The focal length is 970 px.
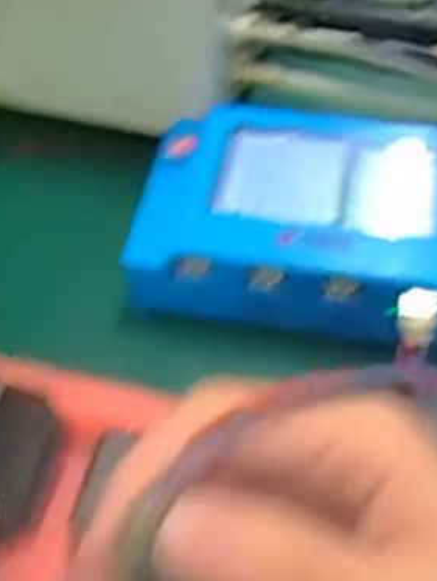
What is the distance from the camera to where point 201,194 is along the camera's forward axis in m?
0.399

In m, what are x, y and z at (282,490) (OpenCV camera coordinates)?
(0.014, 0.044, 0.218)

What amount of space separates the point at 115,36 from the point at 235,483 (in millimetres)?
257

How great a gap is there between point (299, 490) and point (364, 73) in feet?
0.927

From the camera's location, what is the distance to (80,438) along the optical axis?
337 mm

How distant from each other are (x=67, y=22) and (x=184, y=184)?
9.0 cm

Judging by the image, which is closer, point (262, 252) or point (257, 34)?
point (262, 252)

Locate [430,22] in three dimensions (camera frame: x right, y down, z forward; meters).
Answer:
(0.109, -0.139, 0.503)

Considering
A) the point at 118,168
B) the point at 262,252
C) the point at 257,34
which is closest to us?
the point at 262,252

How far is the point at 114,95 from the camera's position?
0.443 metres

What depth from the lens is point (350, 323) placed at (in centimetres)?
38.7

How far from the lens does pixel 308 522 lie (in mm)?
216

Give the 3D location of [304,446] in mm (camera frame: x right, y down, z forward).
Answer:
(19, 35, 224)

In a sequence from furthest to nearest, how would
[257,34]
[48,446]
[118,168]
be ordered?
1. [118,168]
2. [257,34]
3. [48,446]

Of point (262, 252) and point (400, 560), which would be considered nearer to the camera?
point (400, 560)

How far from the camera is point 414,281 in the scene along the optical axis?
1.204ft

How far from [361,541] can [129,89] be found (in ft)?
0.892

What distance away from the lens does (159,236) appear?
1.275 feet

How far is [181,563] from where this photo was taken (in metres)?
0.209

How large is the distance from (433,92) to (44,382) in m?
0.233

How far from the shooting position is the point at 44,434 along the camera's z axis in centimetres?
33.7

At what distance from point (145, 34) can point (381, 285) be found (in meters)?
0.149

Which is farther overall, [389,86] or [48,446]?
[389,86]
